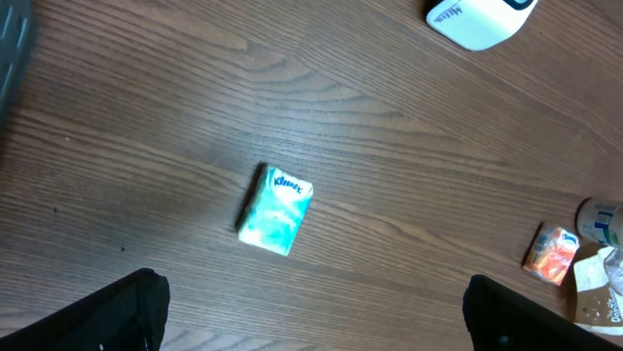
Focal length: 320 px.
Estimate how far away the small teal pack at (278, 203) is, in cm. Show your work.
True size: about 7.2 cm
Edge pixels: (260, 247), (290, 176)
Size in pixels = sqrt((290 - 260)^2 + (247 - 176)^2) = 77 px
Depth = focal length * true size / size in pixels = 320 * 7.2 / 77 = 29.9 cm
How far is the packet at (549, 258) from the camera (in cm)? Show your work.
True size: about 7.5 cm
Edge pixels: (540, 277), (564, 229)
Size in pixels = sqrt((564 - 540)^2 + (277 - 229)^2) = 54 px
Depth = focal length * true size / size in pixels = 320 * 7.5 / 54 = 44.4 cm
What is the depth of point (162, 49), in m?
0.278
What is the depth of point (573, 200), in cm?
48.2
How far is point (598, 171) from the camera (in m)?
0.495
